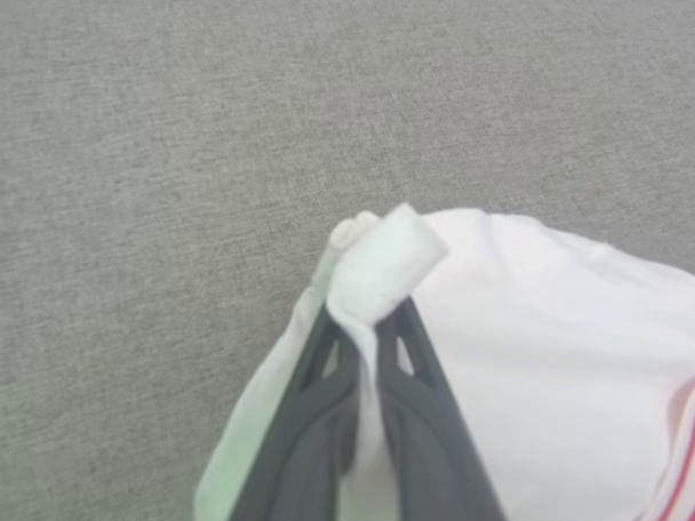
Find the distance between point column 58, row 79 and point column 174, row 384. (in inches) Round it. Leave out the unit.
5
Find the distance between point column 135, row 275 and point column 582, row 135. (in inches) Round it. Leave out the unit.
7
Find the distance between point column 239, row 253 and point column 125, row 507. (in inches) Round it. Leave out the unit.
3
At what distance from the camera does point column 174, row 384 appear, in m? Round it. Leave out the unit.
0.17
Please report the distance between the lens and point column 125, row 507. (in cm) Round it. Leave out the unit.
16
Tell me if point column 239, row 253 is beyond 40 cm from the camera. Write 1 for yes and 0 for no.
0
